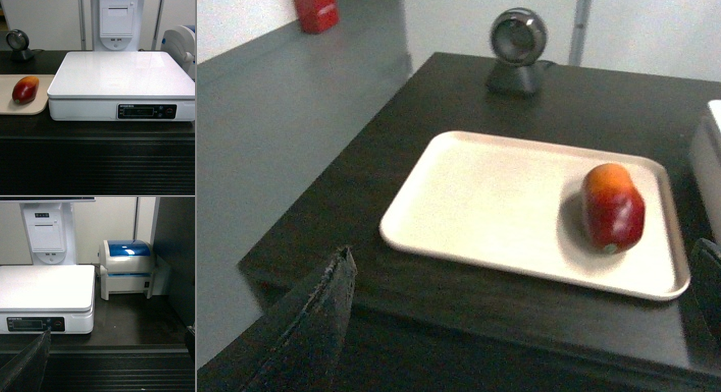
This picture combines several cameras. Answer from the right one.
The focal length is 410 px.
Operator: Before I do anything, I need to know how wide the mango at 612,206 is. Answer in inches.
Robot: Approximately 2.3 in.
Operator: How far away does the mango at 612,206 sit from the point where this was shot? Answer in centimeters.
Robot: Approximately 38.5 cm.
